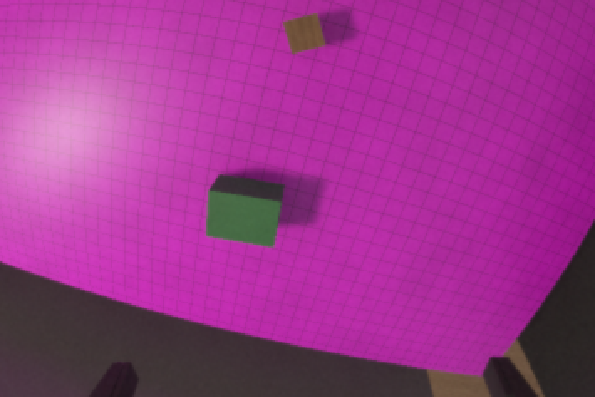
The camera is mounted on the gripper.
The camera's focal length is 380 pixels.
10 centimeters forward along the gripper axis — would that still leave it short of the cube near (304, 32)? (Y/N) Y
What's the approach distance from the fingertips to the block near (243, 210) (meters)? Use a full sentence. The forward distance from the fingertips along the tool axis to the block near (243, 210) is 0.227 meters.
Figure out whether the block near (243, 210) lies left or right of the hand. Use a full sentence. With respect to the fingers, the block near (243, 210) is located on the left.
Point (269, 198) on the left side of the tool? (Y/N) Y
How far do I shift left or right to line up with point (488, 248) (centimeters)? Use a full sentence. The sideways correction needed to align the end effector with point (488, 248) is 20.2 centimeters to the right.
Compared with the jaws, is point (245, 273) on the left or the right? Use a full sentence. To grasp point (245, 273), the jaws have to slide left.
